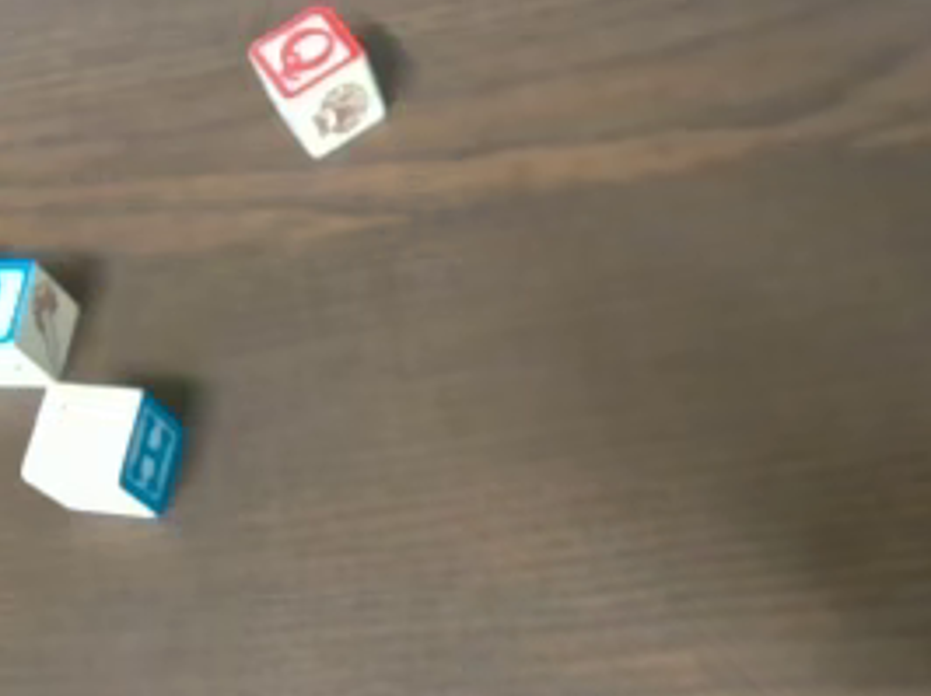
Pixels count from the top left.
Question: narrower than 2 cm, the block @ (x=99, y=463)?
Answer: no

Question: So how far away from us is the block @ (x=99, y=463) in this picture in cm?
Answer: 31.7

